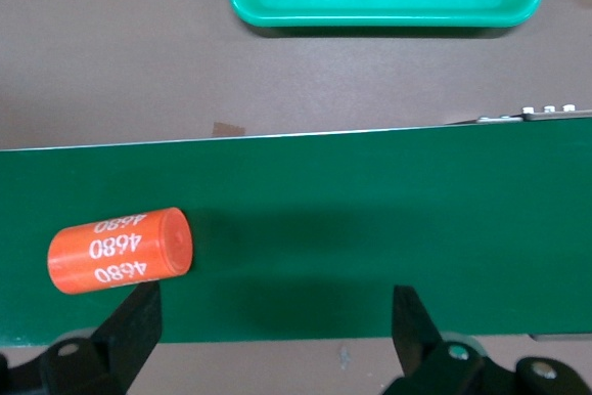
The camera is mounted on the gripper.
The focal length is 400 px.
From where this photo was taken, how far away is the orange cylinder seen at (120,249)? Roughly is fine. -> 246 millimetres.
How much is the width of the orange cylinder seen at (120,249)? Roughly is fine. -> 43 millimetres.
